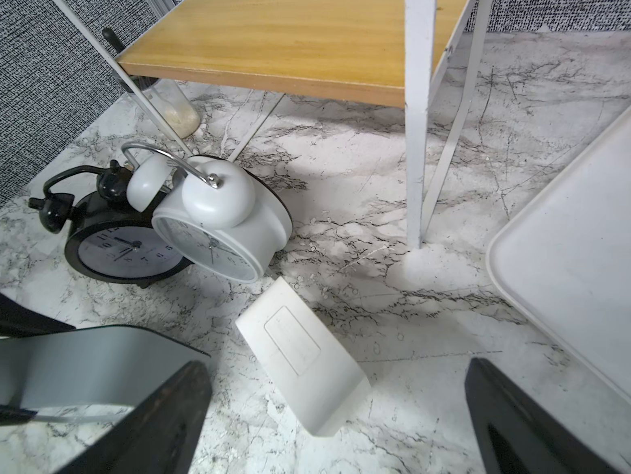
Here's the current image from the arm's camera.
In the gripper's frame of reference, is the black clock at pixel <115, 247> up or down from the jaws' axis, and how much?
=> It's 2.2 in down in the gripper's frame.
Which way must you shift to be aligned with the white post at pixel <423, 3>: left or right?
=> Right, no doubt.
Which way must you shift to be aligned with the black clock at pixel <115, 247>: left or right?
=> Left, no doubt.
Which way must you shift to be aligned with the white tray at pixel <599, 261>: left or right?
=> Right, no doubt.
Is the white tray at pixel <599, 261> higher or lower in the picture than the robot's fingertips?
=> In the picture, the white tray at pixel <599, 261> appears higher than the robot's fingertips.
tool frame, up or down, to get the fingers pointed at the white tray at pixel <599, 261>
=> It's down.
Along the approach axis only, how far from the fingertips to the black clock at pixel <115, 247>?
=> 6.8 in from the fingertips.
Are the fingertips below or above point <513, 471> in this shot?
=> The fingertips appear above point <513, 471> in the shot.
